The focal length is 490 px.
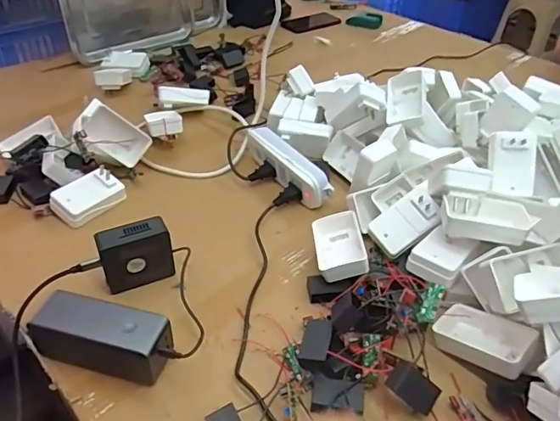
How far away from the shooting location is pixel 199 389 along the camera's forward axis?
1.542 ft

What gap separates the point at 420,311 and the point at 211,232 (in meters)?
0.286

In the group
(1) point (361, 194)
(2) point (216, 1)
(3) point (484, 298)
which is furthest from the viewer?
(2) point (216, 1)

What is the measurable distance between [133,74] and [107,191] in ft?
1.288

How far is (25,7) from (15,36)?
88 millimetres

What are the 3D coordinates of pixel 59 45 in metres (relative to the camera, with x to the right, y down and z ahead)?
(-0.523, -0.392, 1.155)

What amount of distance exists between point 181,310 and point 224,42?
0.682 meters

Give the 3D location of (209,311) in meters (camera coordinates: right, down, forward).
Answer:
(-0.079, 0.113, 0.540)

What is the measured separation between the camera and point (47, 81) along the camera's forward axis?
3.052 feet

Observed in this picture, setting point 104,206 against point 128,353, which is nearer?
point 128,353

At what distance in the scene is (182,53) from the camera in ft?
3.301

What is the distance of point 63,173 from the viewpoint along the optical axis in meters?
0.661

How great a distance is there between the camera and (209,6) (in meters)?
1.147

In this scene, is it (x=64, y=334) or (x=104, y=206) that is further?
(x=104, y=206)

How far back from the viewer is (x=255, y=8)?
3.887ft

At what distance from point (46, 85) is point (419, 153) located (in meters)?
0.689

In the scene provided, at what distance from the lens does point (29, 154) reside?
69.2cm

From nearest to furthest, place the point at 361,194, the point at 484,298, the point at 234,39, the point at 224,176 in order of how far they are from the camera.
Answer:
1. the point at 484,298
2. the point at 361,194
3. the point at 224,176
4. the point at 234,39

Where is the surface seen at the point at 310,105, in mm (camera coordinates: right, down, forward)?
(50, -173, 801)

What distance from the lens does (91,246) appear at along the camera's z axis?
2.035 feet

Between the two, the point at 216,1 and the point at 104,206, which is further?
the point at 216,1

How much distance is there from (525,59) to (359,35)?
1.274ft

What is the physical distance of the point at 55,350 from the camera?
47.1 cm
